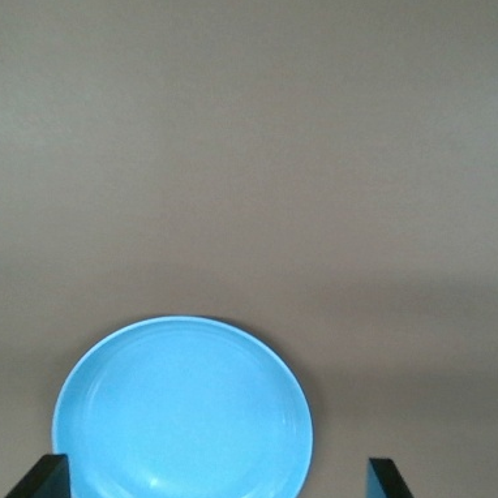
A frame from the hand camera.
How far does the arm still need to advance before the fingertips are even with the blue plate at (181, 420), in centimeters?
23 centimeters from the fingertips.
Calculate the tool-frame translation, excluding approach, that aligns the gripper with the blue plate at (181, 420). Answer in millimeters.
It's 46 millimeters to the left and 75 millimeters down in the gripper's frame.
